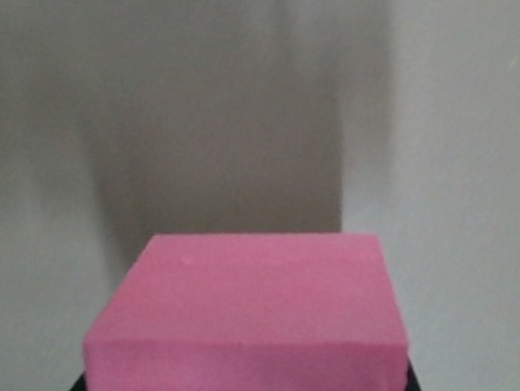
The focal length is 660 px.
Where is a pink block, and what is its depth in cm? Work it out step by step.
Pixel: (248, 355)
Opposite edges: (89, 389), (403, 389)
Apparent size = 403 - 89 = 314 px
Actual size ≈ 5.6 cm
Distance = focal length · actual size / apparent size = 660 · 5.6 / 314 = 11.8 cm
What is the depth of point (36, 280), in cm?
19.8
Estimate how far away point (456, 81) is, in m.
0.200
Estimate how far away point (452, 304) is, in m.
0.215
